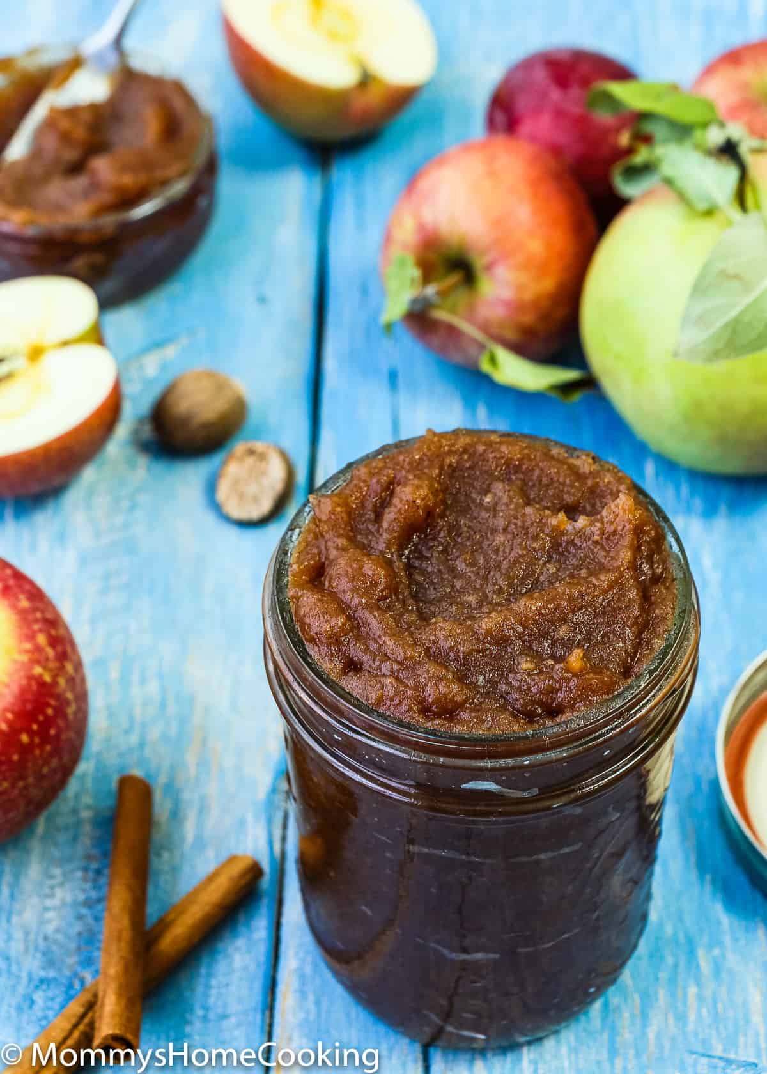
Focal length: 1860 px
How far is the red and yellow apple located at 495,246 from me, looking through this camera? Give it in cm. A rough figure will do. 54
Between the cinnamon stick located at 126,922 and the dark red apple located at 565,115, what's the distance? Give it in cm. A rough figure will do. 28
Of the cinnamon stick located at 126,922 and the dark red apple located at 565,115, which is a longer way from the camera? dark red apple
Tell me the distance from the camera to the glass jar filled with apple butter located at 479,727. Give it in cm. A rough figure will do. 37
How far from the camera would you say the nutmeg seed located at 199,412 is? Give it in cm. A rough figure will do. 54
